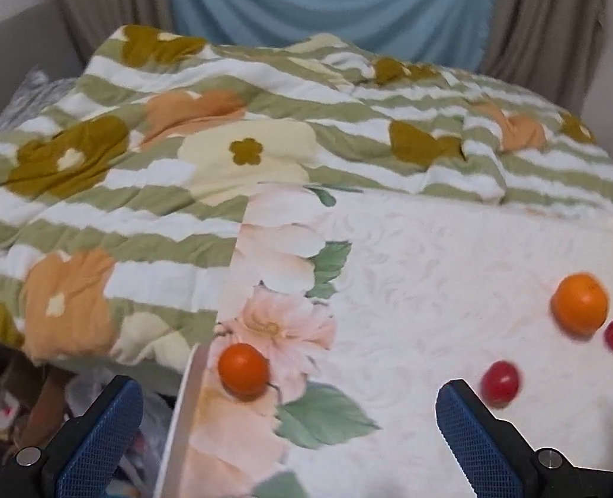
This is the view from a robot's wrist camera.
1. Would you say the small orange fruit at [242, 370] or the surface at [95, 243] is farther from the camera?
The surface at [95, 243].
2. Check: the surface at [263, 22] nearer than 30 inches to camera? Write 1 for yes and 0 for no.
0
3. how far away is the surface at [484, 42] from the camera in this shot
1240 millimetres.
